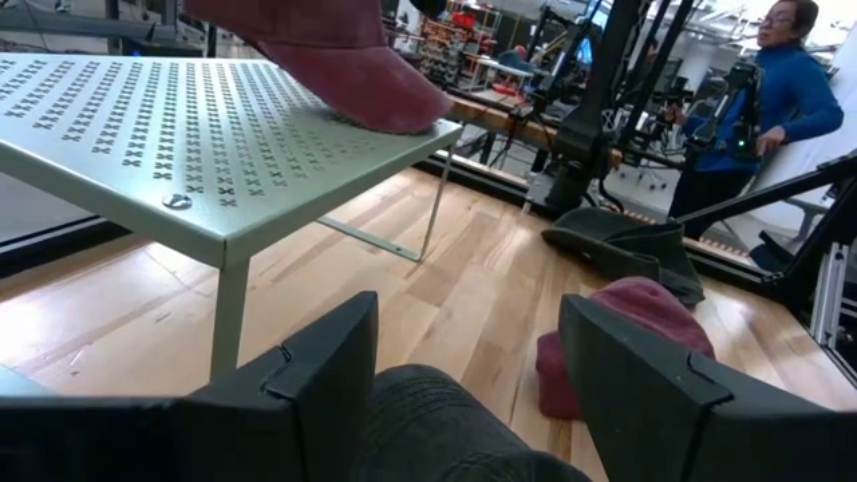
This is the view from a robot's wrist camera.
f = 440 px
How much approach distance remains between the fingertips and the maroon hat seen at [319, 35], in cm?
Approximately 23.8 centimeters.
Looking down from my wrist, is the maroon hat seen at [319, 35] off to my left?
Yes.
My hand camera: how far up or down to the maroon hat seen at [319, 35] from my aim, in cm?
9.0 centimeters up.
